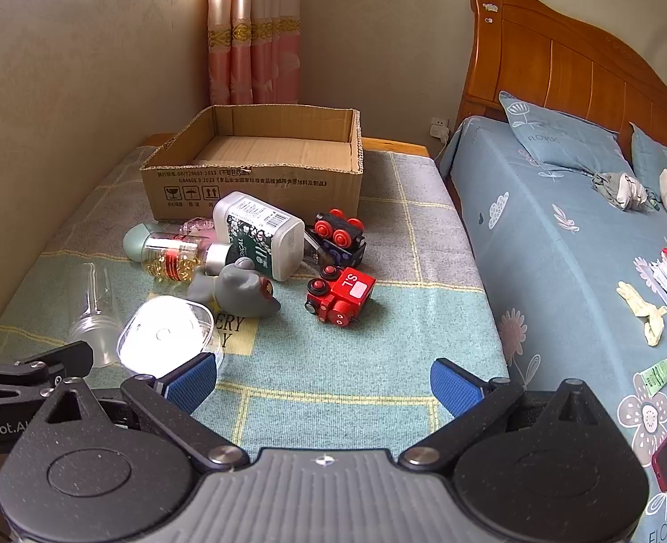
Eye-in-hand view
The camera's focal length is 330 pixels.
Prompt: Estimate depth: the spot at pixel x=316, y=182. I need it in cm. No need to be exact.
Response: Looks like 34 centimetres.

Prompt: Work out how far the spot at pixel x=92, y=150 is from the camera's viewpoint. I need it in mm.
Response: Its depth is about 416 millimetres.

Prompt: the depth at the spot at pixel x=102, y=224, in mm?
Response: The camera is 367 millimetres from the spot at pixel x=102, y=224.

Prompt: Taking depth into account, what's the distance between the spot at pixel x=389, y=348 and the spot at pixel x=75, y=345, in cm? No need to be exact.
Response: About 24 centimetres.

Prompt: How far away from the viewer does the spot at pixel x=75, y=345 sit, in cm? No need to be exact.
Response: About 12 centimetres from the camera.

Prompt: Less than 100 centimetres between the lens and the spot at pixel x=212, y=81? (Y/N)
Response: Y

